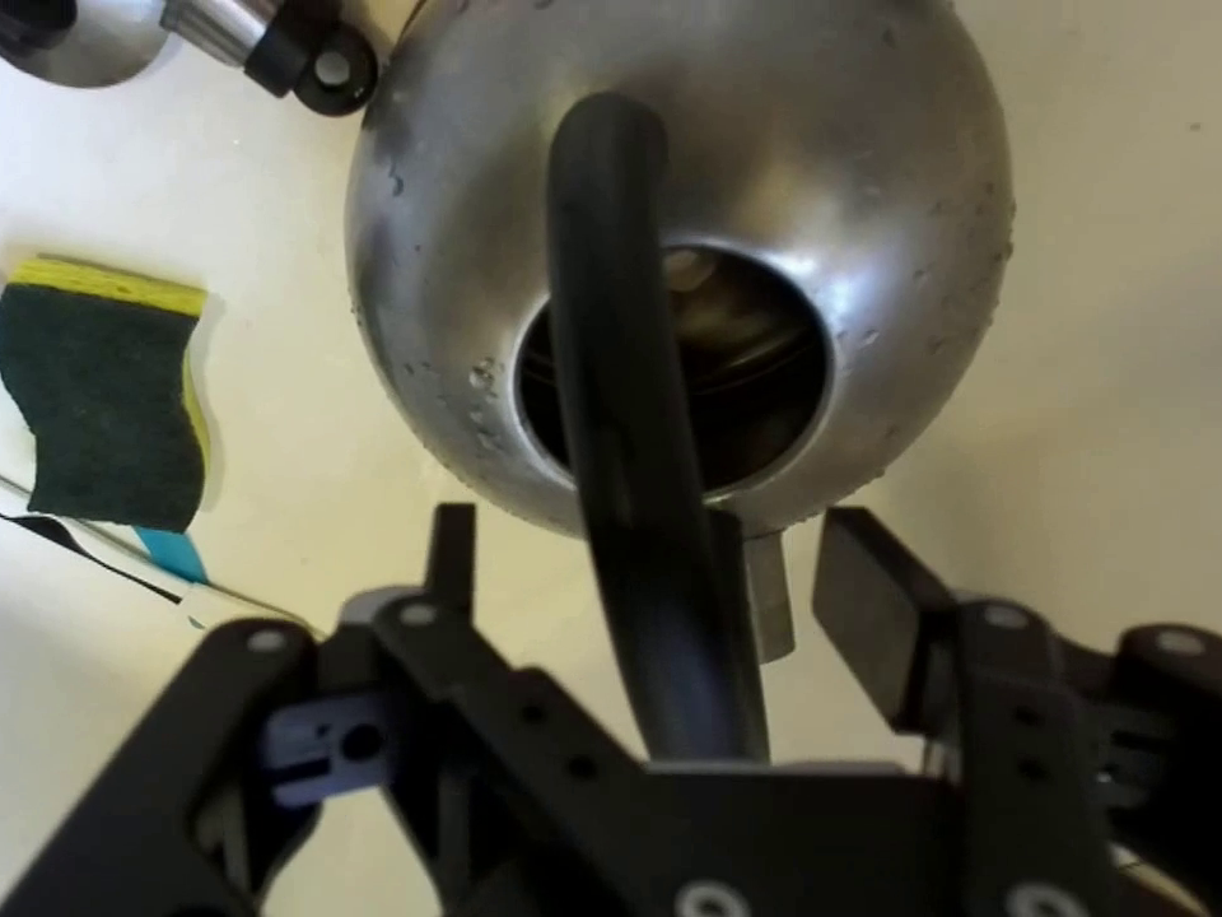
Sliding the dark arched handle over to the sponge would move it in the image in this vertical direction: up.
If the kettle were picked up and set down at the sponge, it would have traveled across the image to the left.
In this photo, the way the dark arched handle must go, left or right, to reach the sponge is left.
